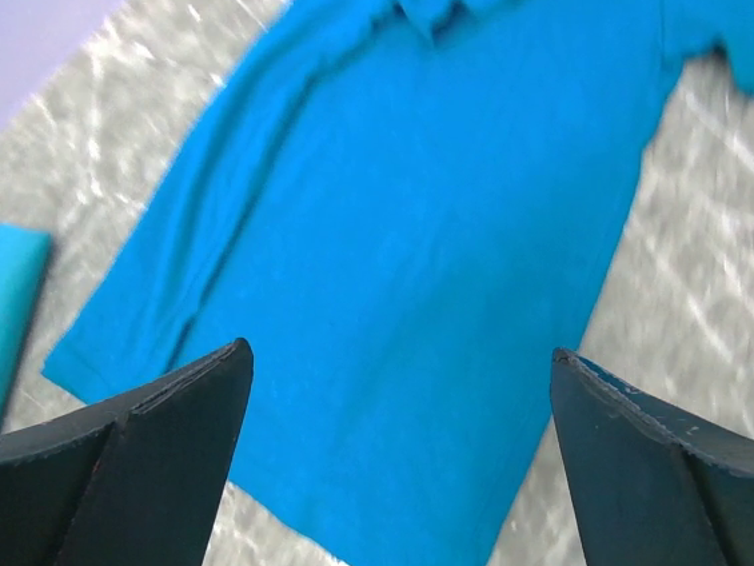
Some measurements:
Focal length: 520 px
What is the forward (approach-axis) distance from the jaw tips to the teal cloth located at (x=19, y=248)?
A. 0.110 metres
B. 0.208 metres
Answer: B
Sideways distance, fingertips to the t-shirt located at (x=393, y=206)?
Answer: Left by 0.016 metres
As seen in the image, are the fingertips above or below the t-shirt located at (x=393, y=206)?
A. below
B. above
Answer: A
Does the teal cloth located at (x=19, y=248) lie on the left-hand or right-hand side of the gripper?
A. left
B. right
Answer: A
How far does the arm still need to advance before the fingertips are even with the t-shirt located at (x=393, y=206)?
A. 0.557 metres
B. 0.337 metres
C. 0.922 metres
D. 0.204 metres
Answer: D
